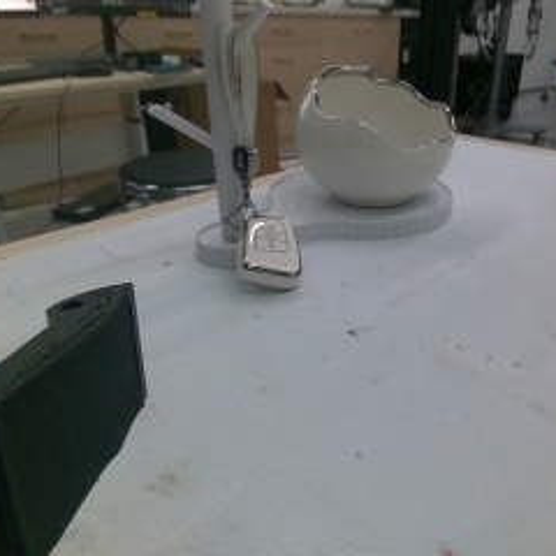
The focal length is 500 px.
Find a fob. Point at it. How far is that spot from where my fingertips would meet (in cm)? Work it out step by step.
Where the fingertips would meet: at (374, 311), depth ≈ 11.4 cm
Fob: at (267, 239), depth ≈ 34.5 cm
Forward = object depth - fingertip depth = 34.5 - 11.4 = 23.1 cm
Right of the fingertips ≈ -5.3 cm
Down from the fingertips ≈ -3.4 cm
Straight-line distance = √(forward² + right² + down²) = √(23.1² + (-5.3)² + (-3.4)²) = 23.9 cm
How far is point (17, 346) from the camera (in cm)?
26.8
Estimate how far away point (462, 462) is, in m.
0.202
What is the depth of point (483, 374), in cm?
25.2
